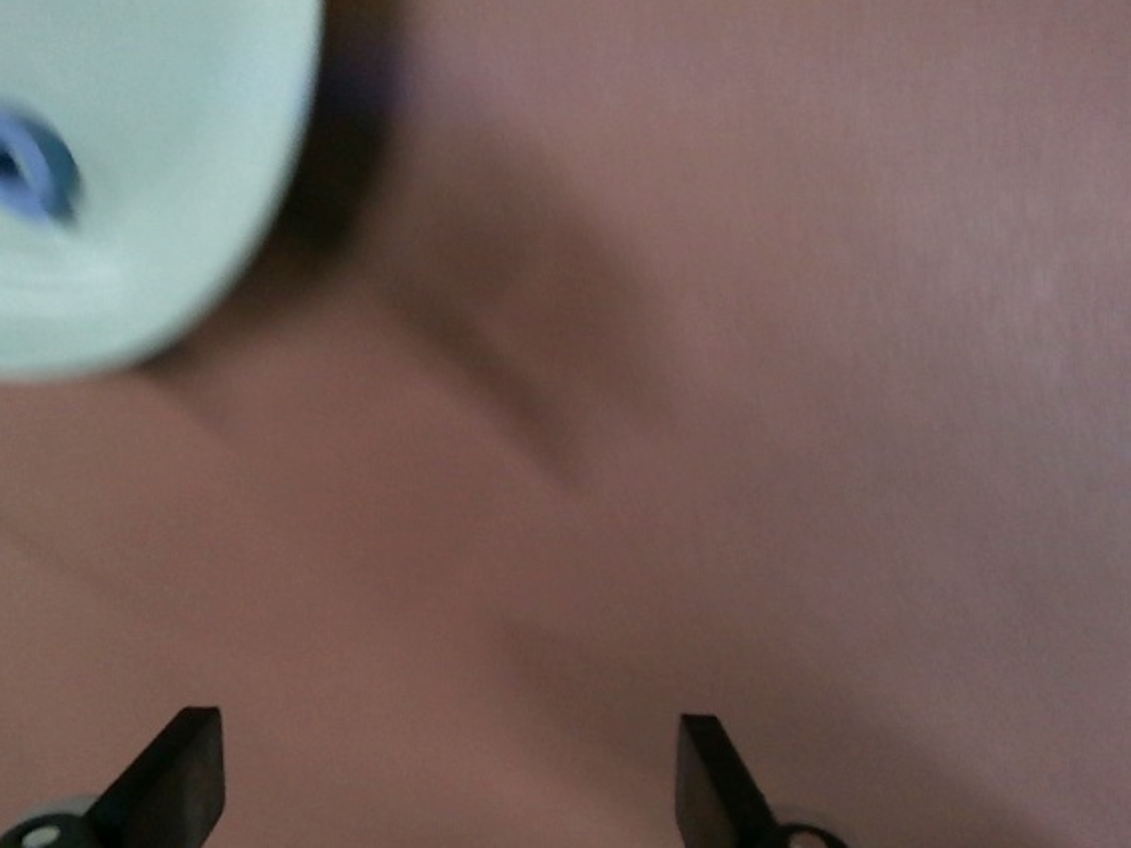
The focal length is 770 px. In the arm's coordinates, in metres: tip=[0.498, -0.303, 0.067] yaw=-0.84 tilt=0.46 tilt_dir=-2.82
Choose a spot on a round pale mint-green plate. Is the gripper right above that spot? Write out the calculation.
Round pale mint-green plate: at (172, 78)
Spot straight below the gripper: (511, 550)
Error right in the picture ≈ -0.074 m
Error up in the picture ≈ 0.127 m
Picture right, in the arm's axes = (cos(yaw), sin(yaw)) = (cos(-0.84), sin(-0.84)) = (0.667, -0.745)
Picture up, in the arm's axes = (-sin(yaw), cos(yaw)) = (0.745, 0.667)
Move = error right · picture right + error up · picture up = -0.074 · (0.667, -0.745) + 0.127 · (0.745, 0.667) = (0.045, 0.140) m
Target = tip + move = (0.498, -0.303) + (0.045, 0.140) = (0.543, -0.163) m
Length of the move = √(0.045² + 0.140²) = 0.147 m
Lined up (within 0.02 m)? 0.147 ≥ 0.02, so no
